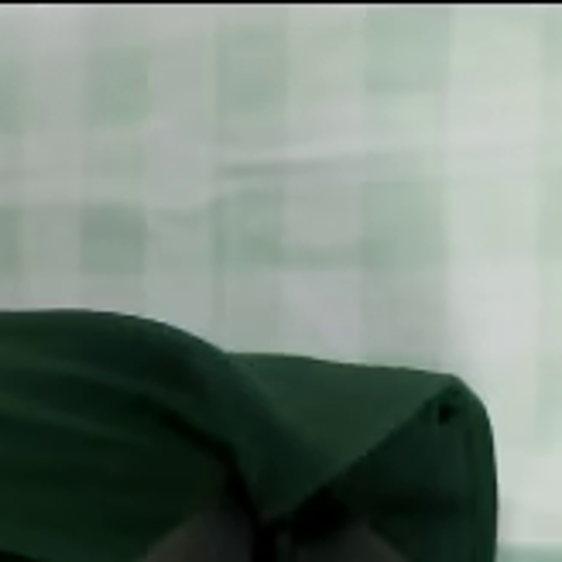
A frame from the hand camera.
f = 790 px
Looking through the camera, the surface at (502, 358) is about 35.4 cm away.
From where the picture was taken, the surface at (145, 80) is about 42.9 cm away.
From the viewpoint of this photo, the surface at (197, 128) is 41.6 cm away.
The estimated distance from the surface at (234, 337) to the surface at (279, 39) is 15.1 cm.
